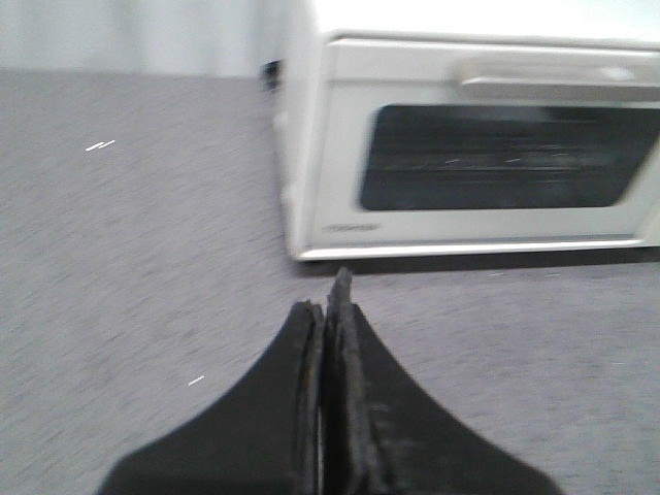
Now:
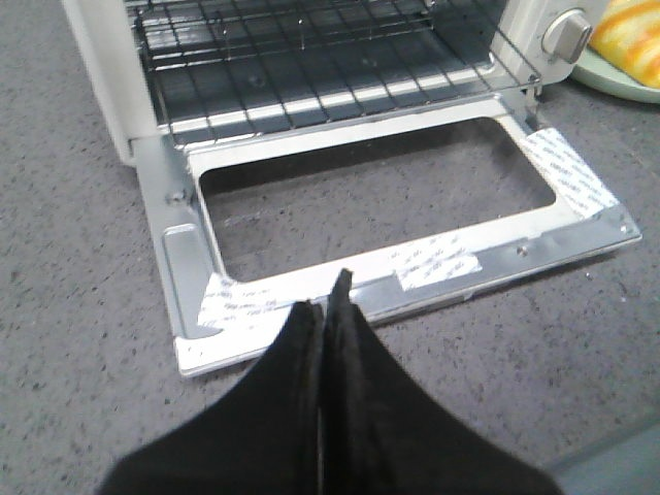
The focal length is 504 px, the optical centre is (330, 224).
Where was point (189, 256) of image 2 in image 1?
hidden
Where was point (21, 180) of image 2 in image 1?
[204, 256]
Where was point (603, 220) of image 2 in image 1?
out of view
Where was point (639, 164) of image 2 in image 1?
out of view
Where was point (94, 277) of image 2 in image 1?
[254, 346]
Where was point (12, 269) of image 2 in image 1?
[191, 326]
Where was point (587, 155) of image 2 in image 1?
out of view
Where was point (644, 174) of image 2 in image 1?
out of view
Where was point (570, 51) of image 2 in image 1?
out of view
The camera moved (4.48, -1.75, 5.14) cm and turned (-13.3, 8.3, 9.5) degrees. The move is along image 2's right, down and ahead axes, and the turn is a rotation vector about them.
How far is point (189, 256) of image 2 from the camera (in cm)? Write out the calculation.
Match in image 1: hidden, so can't triangulate
Depth by eye ≈ 27.8 cm
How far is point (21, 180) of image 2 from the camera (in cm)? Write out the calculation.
Match in image 1: (204, 256)
Lens distortion: small
With the camera's turn undone = (204, 256) rotated by (13.3, -8.3, -9.5) degrees = (119, 165)
Shift in x = 119 - 21 = 98 px
Pixels from centre = 119 - 330 = -211 px
Depth = (focal length * move right - pixels from centre * move ahead) / shift = (504 * 4.48 - (-211) * 5.14) / 98 = (2257.92 - (-1084.54)) / 98 = 3342.46 / 98 = 34.1 cm
